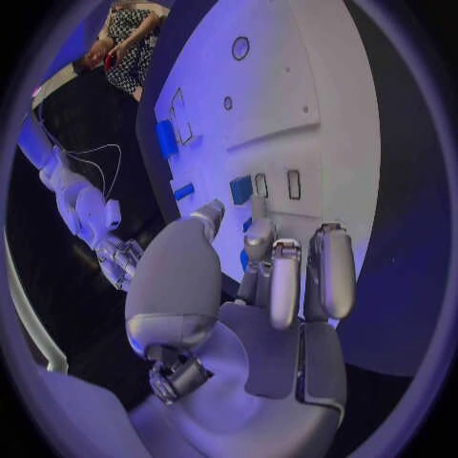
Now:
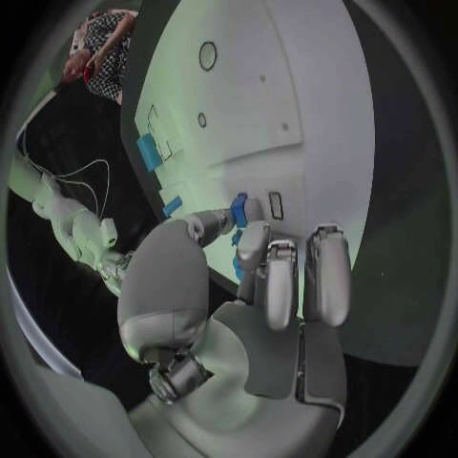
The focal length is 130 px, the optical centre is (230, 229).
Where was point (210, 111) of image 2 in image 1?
[236, 96]
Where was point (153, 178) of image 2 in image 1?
[165, 166]
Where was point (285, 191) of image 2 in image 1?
[304, 169]
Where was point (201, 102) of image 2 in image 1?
[229, 88]
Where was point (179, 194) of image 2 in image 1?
[192, 180]
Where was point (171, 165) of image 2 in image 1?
[187, 151]
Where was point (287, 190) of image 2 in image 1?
[306, 168]
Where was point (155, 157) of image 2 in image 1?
[171, 144]
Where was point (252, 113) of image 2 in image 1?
[276, 97]
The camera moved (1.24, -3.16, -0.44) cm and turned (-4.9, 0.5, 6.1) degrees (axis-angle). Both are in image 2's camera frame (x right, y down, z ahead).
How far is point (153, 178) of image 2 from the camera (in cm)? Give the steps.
In image 1: (165, 166)
Lens distortion: too large to triangulate
Depth by eye ≈ 33.5 cm
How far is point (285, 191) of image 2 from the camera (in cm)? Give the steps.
In image 1: (304, 169)
Lens distortion: too large to triangulate
Depth by eye ≈ 10.0 cm
